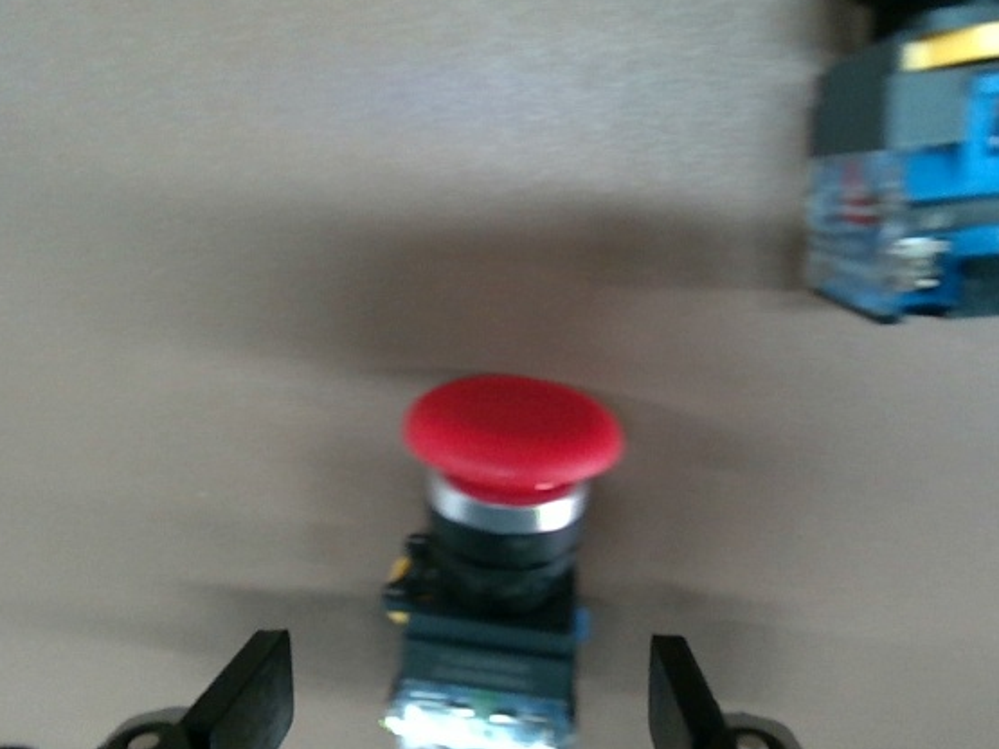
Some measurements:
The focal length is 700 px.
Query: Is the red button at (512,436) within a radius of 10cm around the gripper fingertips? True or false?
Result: true
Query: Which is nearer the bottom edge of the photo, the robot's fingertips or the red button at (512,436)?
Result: the robot's fingertips
